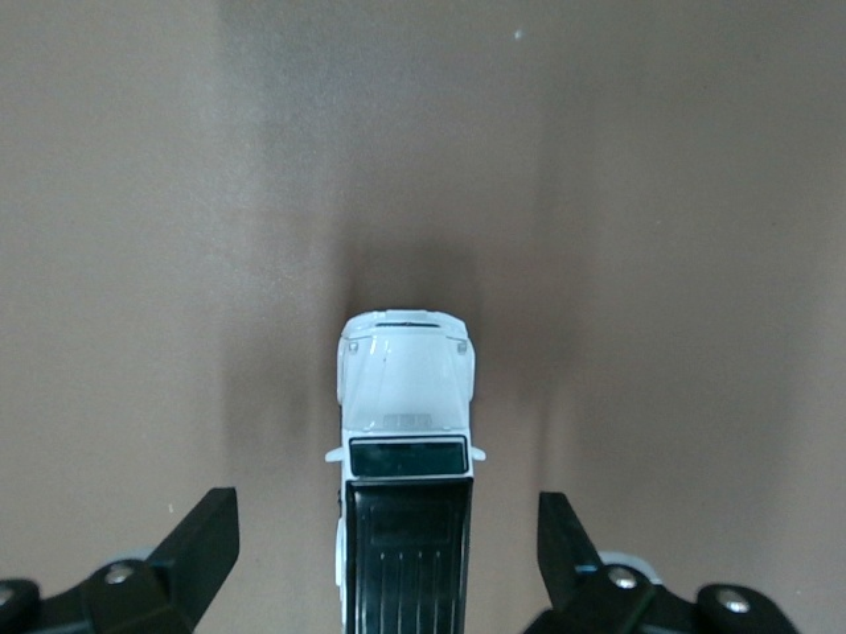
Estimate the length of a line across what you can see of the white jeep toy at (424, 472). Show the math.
Real span: about 4.4 cm
Edge pixels: (341, 472), (472, 472)
Span in the image = 472 - 341 = 131 px
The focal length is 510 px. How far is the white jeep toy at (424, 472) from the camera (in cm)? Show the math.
Distance = focal length * real span / span in the image = 510 * 4.4 / 131 = 17.1 cm
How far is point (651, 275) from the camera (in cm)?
21.9
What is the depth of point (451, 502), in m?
0.172
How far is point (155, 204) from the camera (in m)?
0.192
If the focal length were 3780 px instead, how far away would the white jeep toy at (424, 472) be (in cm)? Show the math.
Distance = focal length * real span / span in the image = 3780 * 4.4 / 131 = 127.0 cm
